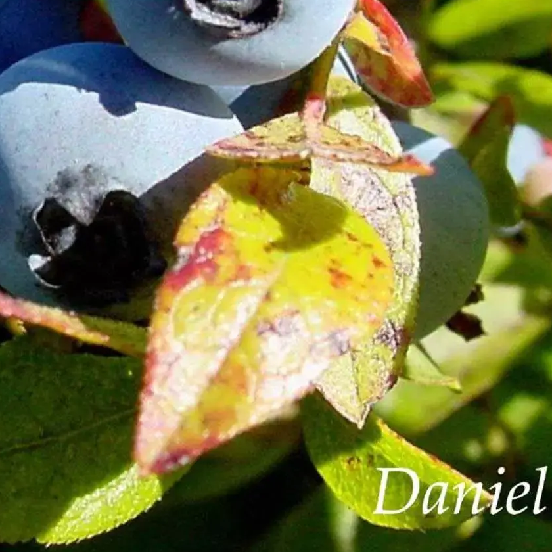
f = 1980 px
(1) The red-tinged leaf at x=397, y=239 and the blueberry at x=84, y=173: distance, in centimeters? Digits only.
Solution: 1.2
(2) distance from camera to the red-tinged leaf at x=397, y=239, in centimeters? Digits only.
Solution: 7.2
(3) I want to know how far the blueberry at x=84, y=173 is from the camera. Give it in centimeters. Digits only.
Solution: 6.8
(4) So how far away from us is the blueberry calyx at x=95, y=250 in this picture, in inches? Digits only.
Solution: 2.7
